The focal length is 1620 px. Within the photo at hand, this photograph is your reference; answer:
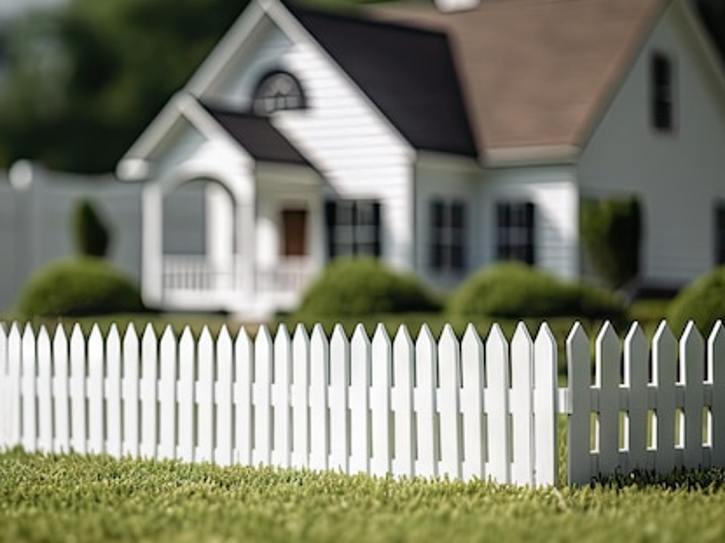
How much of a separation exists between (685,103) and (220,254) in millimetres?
9513

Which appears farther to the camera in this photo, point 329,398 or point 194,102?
point 194,102

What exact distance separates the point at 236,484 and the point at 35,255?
2117cm

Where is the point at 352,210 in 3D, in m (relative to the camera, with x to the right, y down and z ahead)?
(-0.18, -1.06, 27.99)

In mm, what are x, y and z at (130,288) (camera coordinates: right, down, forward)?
(-3427, 257, 23804)

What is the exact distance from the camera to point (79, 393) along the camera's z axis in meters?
12.1

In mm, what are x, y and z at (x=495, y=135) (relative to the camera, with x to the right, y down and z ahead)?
(2339, -2402, 28657)

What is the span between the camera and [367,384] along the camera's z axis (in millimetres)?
10332

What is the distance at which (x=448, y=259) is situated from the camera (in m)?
28.3

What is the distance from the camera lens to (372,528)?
781 cm

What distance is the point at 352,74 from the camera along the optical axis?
27.9 meters

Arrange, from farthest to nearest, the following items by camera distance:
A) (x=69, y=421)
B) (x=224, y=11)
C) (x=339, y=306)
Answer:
(x=224, y=11), (x=339, y=306), (x=69, y=421)

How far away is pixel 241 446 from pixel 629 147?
65.3 ft

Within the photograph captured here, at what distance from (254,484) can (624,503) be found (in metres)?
2.23

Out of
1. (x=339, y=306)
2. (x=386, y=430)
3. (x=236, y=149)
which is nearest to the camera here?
(x=386, y=430)

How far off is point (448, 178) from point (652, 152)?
15.0ft

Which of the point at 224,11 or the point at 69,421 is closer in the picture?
the point at 69,421

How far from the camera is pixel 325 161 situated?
92.0 feet

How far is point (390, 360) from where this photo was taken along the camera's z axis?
33.7 feet

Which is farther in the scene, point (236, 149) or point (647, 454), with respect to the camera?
point (236, 149)

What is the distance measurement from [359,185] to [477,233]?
2.47m

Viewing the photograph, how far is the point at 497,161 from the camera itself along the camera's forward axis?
28.3 metres

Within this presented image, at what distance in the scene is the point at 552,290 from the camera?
72.1ft
